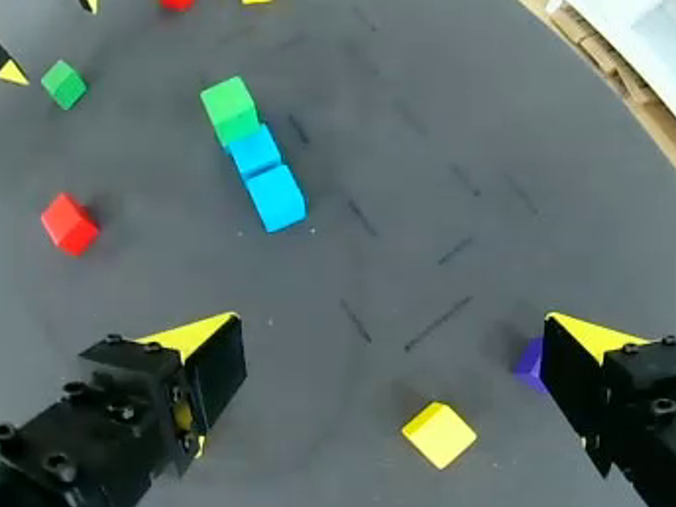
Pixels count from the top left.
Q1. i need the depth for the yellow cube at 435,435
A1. 223 millimetres.

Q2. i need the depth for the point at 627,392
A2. 63 millimetres.

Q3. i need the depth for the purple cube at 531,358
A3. 251 millimetres.

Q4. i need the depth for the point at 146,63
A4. 333 millimetres.

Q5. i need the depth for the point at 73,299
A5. 273 millimetres.

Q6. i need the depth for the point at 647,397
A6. 61 millimetres.

